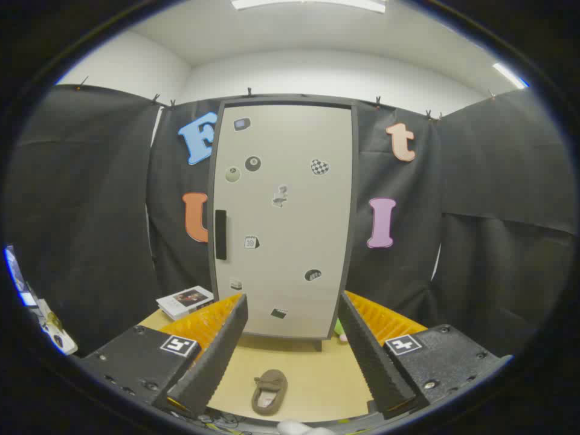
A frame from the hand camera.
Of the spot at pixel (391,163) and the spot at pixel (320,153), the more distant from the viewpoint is the spot at pixel (391,163).
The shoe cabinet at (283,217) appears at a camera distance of 49.9 cm.
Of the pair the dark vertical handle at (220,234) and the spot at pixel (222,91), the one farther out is the spot at pixel (222,91).
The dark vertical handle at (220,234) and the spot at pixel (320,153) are 35.9 cm apart.
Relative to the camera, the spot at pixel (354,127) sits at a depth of 46.5 cm.
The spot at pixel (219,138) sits 48.7 cm from the camera.
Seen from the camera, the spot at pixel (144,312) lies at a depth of 86.9 cm.
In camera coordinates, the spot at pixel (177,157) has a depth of 102.3 cm.
